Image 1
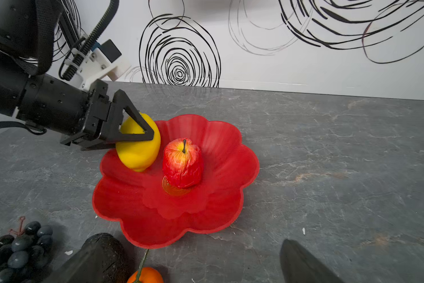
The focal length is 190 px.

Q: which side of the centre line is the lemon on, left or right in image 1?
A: left
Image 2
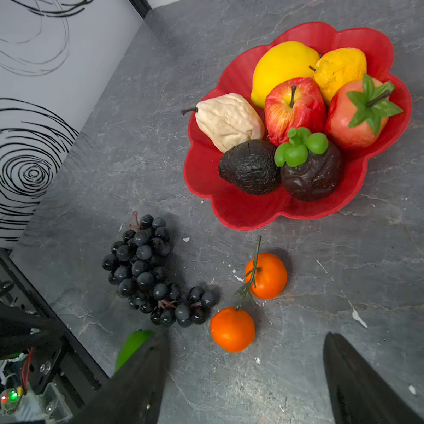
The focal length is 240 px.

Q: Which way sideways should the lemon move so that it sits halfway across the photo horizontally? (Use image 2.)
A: left
